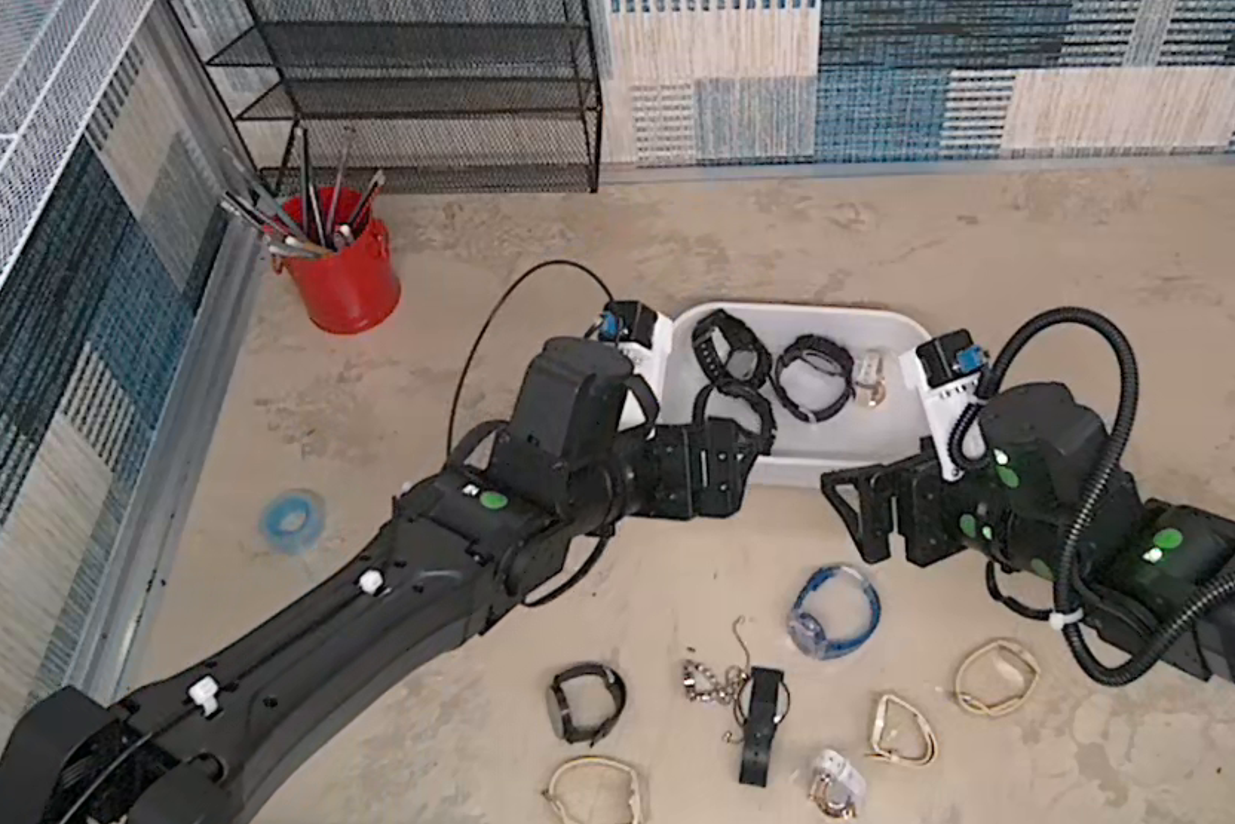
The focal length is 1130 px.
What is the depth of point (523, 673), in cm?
89.3
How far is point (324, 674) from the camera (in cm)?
49.5
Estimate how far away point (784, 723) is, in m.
0.863
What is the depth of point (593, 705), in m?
0.873
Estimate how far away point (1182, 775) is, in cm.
84.1
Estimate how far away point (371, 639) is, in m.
0.519
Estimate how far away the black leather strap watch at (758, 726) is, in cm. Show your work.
True size ≈ 8.9 cm
Edges: (740, 784), (775, 669)
Apparent size = √((775 − 740)² + (784 − 669)²) = 120 px
Depth = focal length × true size ÷ apparent size = 1130 × 8.9 ÷ 120 = 83.8 cm
